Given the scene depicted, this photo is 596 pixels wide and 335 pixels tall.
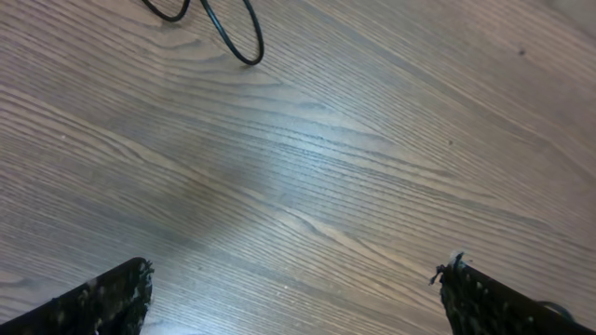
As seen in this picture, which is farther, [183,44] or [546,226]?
[546,226]

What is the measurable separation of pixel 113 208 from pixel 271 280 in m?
0.182

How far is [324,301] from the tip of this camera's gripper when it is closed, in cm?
29.0

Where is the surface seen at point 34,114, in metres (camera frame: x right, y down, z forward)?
(-0.250, -0.051, 0.284)

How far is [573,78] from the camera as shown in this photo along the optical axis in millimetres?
408

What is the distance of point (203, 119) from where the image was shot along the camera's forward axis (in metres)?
0.315

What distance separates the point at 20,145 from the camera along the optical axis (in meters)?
0.283

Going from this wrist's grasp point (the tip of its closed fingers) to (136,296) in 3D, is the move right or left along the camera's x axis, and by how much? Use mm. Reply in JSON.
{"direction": "left", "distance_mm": 47}

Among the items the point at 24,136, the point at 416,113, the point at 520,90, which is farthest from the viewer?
the point at 520,90

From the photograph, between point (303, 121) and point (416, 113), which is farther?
point (416, 113)

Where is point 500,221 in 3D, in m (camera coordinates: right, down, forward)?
(0.268, 0.070, 0.399)

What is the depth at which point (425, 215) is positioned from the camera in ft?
1.231

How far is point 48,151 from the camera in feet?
0.945

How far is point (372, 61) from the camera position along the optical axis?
34.8cm

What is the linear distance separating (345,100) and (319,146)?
0.199 ft

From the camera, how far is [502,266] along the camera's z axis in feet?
1.326

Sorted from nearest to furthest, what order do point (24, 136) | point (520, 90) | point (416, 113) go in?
1. point (24, 136)
2. point (416, 113)
3. point (520, 90)

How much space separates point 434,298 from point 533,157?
231 mm

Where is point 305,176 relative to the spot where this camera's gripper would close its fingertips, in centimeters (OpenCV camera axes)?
(0.9, -2.5, 24.6)

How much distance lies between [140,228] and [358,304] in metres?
0.263

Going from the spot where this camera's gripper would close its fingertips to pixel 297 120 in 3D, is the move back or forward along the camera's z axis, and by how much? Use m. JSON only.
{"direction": "forward", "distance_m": 0.239}

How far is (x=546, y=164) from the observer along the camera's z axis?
1.339 ft

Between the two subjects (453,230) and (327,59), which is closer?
(327,59)

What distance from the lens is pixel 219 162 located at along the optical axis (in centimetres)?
32.1

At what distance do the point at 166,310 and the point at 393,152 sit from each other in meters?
0.309

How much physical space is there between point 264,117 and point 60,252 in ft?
0.801

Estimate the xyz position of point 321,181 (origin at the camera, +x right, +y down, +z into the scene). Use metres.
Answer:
(0.026, 0.016, 0.345)
